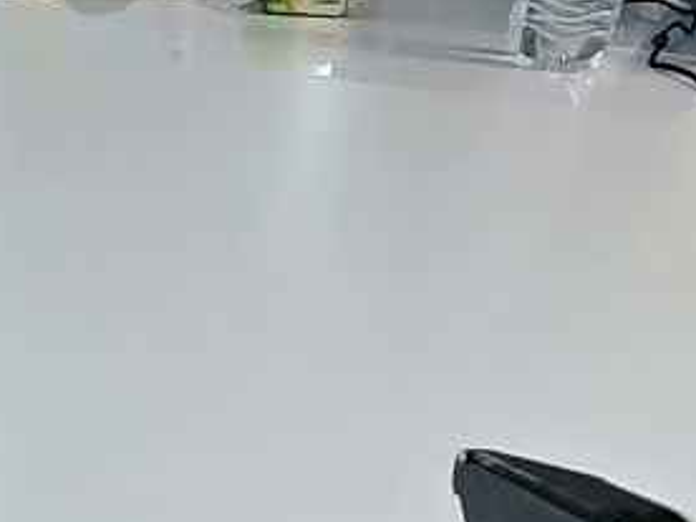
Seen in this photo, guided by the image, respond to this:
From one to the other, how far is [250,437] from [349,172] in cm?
22.1

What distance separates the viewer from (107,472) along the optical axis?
0.632 feet

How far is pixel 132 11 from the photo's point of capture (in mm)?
708

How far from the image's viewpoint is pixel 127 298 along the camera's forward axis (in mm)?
275

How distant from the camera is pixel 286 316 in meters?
0.28

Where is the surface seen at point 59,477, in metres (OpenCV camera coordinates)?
(-0.076, 0.056, 0.189)

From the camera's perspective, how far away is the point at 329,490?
0.20 metres

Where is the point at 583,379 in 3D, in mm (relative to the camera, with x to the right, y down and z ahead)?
(77, 40, 263)

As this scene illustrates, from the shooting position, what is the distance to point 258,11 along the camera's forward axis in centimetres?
74.0

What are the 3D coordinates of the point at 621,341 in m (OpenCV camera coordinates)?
(0.096, 0.030, 0.288)

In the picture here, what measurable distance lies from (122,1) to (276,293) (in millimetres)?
545

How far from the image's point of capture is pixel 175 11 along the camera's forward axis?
2.356 feet

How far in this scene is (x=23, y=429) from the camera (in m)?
0.20

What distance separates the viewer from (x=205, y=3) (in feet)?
2.47
